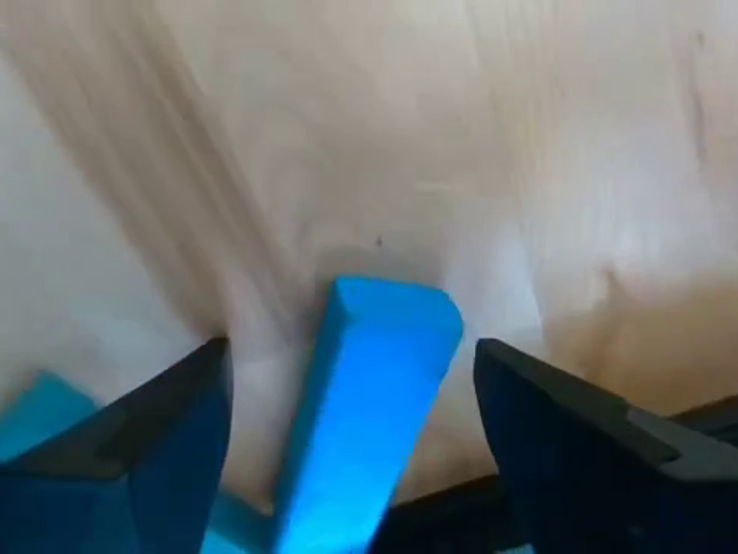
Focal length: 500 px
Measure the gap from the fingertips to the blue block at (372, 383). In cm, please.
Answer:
1
